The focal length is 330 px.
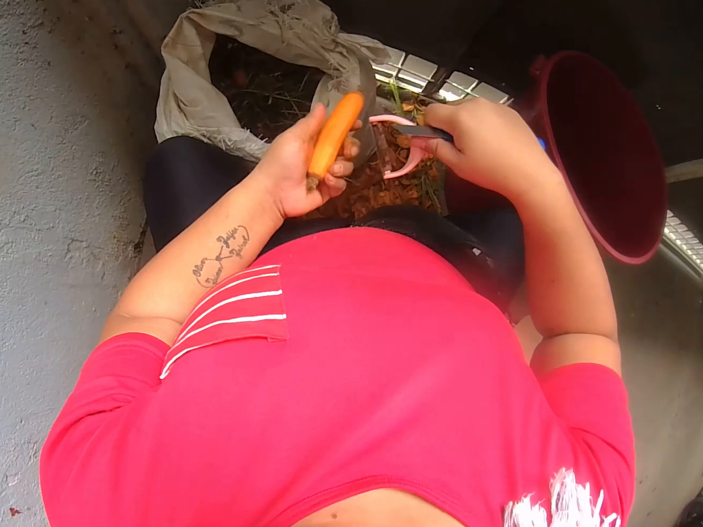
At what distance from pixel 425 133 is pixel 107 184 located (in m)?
0.71

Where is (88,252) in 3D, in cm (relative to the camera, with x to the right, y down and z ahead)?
(-58.9, -3.2, 57.0)

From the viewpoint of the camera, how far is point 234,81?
67.0 centimetres

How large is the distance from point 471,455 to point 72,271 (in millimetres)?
761

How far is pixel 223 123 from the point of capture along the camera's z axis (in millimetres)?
519

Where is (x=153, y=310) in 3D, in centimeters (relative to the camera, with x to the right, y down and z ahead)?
(-20.7, 4.8, 29.9)

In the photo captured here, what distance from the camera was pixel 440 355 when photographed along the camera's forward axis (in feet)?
0.72

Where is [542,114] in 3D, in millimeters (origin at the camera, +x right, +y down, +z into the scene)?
(320, -248, 439)

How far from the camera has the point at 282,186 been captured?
12.62 inches

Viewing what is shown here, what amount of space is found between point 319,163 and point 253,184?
7.1 centimetres

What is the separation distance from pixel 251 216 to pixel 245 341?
0.16 m

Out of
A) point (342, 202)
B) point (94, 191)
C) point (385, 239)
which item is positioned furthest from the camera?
point (342, 202)

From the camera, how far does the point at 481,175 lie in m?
0.27

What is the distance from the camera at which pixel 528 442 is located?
0.17 meters

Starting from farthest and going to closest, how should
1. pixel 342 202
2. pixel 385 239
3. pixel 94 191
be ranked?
pixel 342 202 > pixel 94 191 > pixel 385 239

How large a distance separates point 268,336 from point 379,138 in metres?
0.22

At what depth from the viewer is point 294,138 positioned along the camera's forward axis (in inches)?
12.08

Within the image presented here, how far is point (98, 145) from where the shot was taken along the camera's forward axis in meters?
0.53

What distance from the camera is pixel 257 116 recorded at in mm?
684

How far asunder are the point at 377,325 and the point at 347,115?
235mm

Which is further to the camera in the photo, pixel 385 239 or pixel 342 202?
pixel 342 202
